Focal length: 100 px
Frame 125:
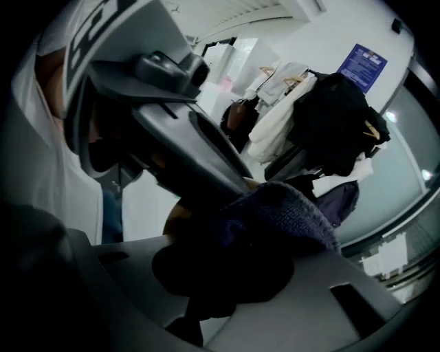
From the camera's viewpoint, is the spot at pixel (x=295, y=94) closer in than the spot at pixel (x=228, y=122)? Yep
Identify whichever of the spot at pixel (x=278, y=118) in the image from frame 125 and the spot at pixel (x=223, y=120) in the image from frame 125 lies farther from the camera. The spot at pixel (x=223, y=120) in the image from frame 125
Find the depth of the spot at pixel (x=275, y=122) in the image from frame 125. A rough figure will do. 22in
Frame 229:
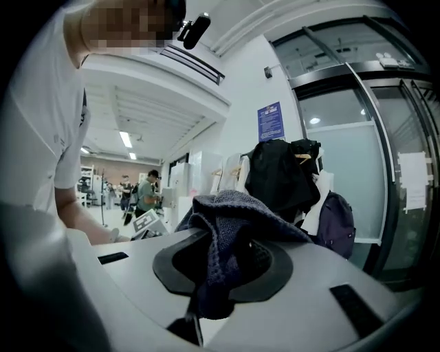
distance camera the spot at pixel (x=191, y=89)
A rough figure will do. 48in
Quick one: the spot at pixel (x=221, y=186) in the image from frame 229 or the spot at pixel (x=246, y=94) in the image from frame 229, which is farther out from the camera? The spot at pixel (x=246, y=94) in the image from frame 229
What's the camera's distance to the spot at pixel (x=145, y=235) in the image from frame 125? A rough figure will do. 11in
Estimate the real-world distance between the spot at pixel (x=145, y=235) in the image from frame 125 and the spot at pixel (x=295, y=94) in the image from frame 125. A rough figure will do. 39in
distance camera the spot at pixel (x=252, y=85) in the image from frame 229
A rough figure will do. 49in
